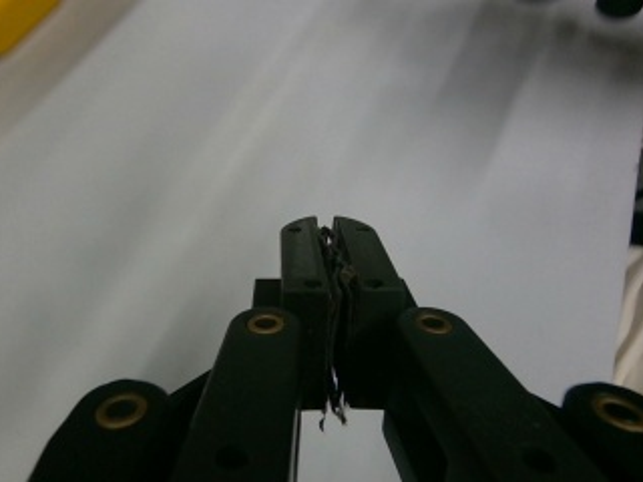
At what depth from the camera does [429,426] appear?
66mm

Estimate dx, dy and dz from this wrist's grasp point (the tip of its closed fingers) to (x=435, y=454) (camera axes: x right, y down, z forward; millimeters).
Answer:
(17, 24, -49)

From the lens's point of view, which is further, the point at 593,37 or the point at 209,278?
the point at 593,37

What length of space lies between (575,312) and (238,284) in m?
0.158

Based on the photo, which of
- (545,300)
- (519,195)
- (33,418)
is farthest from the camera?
(519,195)

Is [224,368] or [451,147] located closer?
[224,368]

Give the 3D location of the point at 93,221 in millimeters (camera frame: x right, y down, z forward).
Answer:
(-106, -9, 193)

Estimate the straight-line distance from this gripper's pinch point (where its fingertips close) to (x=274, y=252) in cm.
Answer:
9.0

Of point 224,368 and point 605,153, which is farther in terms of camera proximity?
point 605,153

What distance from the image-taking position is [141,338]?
0.176 m

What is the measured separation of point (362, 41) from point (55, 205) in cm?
19.4

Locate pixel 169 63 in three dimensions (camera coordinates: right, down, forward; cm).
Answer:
(-8.5, -9.9, 23.6)

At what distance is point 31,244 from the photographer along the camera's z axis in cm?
18.4

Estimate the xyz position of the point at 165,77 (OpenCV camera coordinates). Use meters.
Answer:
(-0.085, -0.090, 0.232)

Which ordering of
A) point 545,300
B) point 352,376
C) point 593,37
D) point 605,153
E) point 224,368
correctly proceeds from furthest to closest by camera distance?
point 593,37 → point 605,153 → point 545,300 → point 352,376 → point 224,368

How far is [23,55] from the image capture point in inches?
8.78

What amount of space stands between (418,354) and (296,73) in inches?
8.43

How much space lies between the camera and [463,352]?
6.8cm

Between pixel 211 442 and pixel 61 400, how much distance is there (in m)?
0.150

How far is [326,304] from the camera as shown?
80 millimetres

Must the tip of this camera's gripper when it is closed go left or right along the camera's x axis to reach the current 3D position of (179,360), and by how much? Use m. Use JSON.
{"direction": "left", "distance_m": 0.058}

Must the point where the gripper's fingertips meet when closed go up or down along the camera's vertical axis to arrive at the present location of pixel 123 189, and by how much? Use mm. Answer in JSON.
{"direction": "up", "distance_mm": 32}

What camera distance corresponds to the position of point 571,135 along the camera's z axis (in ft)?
0.847

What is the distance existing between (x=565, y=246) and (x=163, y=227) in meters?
0.197

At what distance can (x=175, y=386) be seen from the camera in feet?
0.562

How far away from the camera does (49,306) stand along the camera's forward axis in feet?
0.574

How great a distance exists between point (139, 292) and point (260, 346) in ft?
0.448
